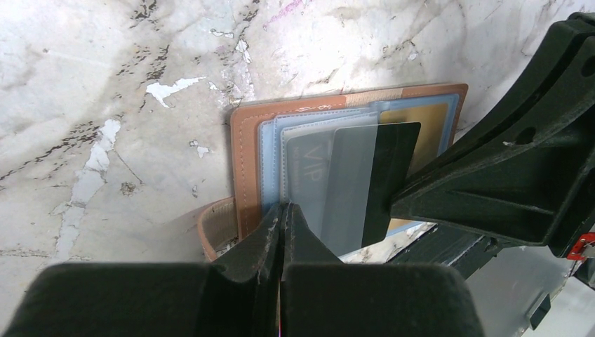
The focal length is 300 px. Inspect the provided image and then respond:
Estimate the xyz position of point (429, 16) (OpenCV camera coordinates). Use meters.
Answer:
(0.070, -0.085, 0.165)

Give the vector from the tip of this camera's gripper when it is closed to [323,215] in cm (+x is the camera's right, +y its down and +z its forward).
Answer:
(2.0, 0.6, 2.1)

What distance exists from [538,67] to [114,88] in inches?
7.16

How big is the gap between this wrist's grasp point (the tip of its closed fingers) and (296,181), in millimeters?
15

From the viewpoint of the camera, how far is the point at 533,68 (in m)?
0.147

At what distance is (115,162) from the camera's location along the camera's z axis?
0.356 ft

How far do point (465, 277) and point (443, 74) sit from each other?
0.854 ft

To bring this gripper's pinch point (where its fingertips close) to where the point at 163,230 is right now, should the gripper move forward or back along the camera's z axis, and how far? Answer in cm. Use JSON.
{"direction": "back", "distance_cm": 2.1}

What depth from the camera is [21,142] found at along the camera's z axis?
0.302ft

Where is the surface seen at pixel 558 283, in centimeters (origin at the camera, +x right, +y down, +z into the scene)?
(58.9, 25.4, 68.8)

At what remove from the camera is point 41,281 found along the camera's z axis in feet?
0.107

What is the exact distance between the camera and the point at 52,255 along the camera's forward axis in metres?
0.108

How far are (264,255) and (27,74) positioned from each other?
8.6 cm

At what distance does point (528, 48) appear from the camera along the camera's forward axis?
0.773 feet

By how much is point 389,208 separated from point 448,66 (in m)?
0.097

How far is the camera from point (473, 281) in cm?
37.1

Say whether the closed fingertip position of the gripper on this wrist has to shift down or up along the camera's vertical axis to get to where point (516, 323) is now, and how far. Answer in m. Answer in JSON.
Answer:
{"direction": "down", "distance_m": 0.289}

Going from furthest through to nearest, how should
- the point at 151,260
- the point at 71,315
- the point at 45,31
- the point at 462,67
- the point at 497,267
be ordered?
the point at 497,267 > the point at 462,67 > the point at 151,260 > the point at 45,31 > the point at 71,315

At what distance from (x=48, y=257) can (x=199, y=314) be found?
0.370 ft

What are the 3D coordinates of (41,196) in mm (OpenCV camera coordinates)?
(-86, 8, 100)

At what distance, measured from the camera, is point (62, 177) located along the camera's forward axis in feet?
0.331

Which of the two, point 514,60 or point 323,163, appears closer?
point 323,163

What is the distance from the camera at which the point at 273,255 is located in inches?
3.27

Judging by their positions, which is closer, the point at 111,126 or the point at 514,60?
the point at 111,126

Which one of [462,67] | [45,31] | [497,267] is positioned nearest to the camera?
[45,31]

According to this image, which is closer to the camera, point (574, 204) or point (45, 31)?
point (45, 31)

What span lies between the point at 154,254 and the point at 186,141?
5.2 centimetres
